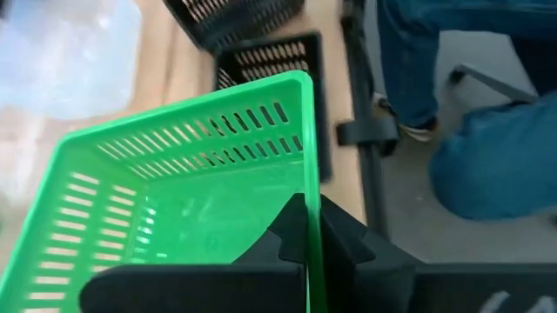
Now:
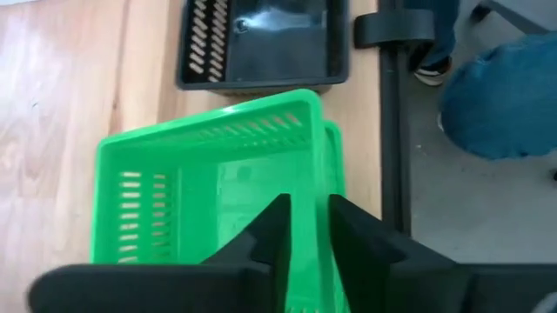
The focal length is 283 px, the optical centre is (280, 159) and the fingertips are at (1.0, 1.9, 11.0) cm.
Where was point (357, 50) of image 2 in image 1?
[340, 148]
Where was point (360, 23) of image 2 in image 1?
[341, 128]
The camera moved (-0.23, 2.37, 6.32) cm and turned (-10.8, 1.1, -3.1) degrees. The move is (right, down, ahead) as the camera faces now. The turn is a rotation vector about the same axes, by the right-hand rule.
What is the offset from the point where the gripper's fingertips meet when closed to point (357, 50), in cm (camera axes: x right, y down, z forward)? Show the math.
In image 1: (340, 148)
Lens distortion: small
Without the rotation = (340, 148) rotated by (10.8, -1.1, 3.1) degrees = (338, 97)
Disparity in y = 97 - 50 = 47 px
Pixels from centre = 97 - 159 = -62 px
Depth = (focal length * move down - pixels from centre * move ahead) / disparity = (283 * 2.37 - (-62) * 6.32) / 47 = (670.71 - (-391.84)) / 47 = 1062.55 / 47 = 22.6 cm
Right of the camera = (x - centre x) * depth / focal length = (357 - 280) * 22.6 / 283 = 6.1 cm
Down from the camera = (y - centre y) * depth / focal length = (50 - 159) * 22.6 / 283 = -8.7 cm
Offset = (right, down, depth) - fingertips = (6.1, -8.7, 22.6) - (1.0, 1.9, 11.0) = (5.1, -10.6, 11.6) cm
Between the fingers? no
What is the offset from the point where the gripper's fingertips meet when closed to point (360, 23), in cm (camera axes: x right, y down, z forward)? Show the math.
In image 1: (341, 128)
Lens distortion: small
Without the rotation = (341, 128) rotated by (10.8, -1.1, 3.1) degrees = (341, 76)
Disparity in y = 76 - 23 = 53 px
Pixels from centre = 76 - 159 = -83 px
Depth = (focal length * move down - pixels from centre * move ahead) / disparity = (283 * 2.37 - (-83) * 6.32) / 53 = (670.71 - (-524.56)) / 53 = 1195.27 / 53 = 22.6 cm
Right of the camera = (x - centre x) * depth / focal length = (360 - 280) * 22.6 / 283 = 6.4 cm
Down from the camera = (y - centre y) * depth / focal length = (23 - 159) * 22.6 / 283 = -10.9 cm
Offset = (right, down, depth) - fingertips = (6.4, -10.9, 22.6) - (1.0, 1.9, 11.0) = (5.4, -12.8, 11.6) cm
Between the fingers? no
